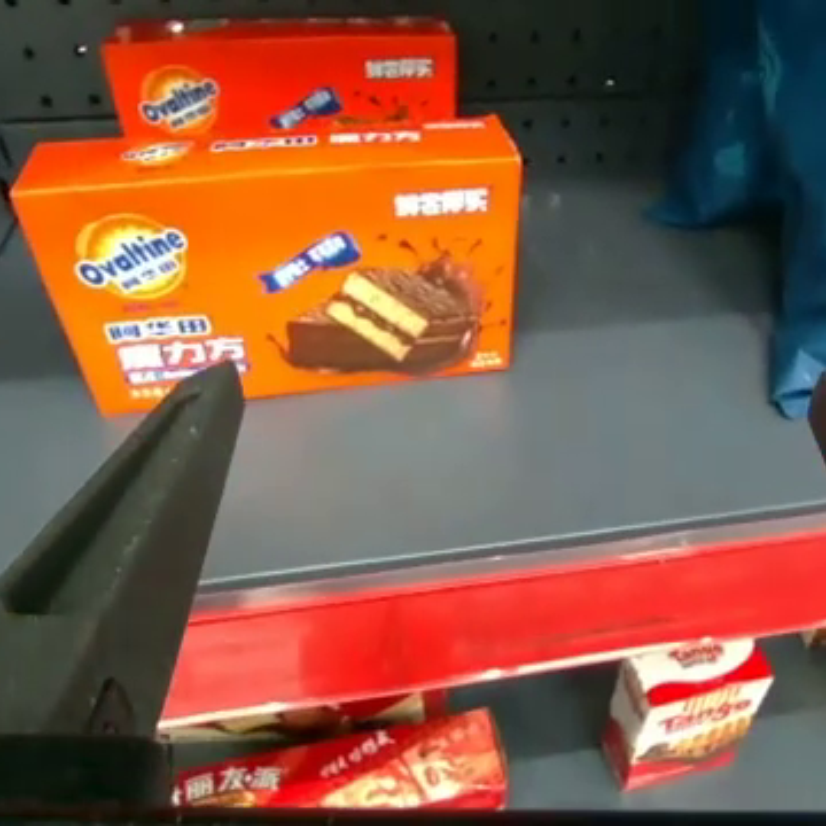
- What would you say the width of the broadside orange box located at [301, 255] is in m? Roughly is fine. Tell me briefly.
- That'd be about 0.11 m.
- What's your best estimate of how long the broadside orange box located at [301, 255] is in m? Roughly is fine. Tell me briefly.
- About 0.18 m.
- Depth comparison between the broadside orange box located at [301, 255] and the orange cake box located at [219, 76]: which is farther? Tell me briefly.
- The orange cake box lies farther out.
